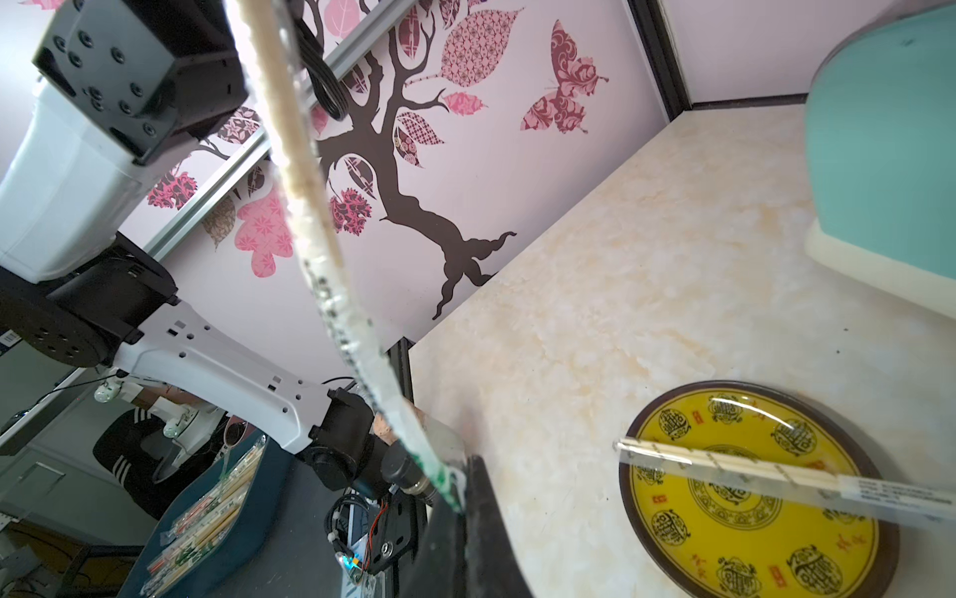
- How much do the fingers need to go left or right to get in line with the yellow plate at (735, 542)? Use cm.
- right: 18.2 cm
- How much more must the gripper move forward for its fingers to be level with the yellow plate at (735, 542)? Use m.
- about 0.070 m
